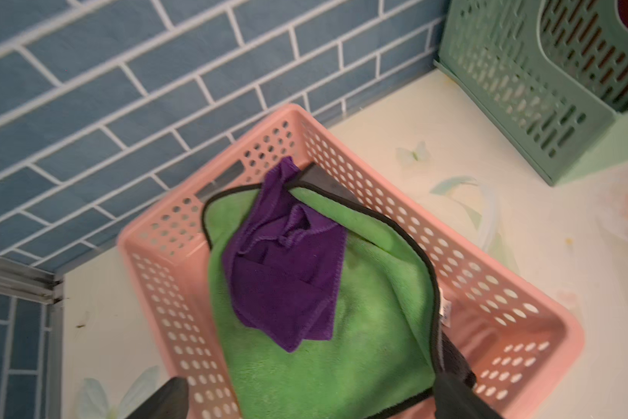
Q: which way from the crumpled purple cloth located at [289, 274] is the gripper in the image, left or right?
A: right
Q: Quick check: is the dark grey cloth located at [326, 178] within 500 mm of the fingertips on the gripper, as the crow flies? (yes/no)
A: yes
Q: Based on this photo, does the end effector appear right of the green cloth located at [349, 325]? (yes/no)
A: no
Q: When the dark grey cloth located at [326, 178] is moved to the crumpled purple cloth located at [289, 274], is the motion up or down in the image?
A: down
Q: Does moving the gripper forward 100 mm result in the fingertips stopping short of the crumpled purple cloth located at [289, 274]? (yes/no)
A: yes
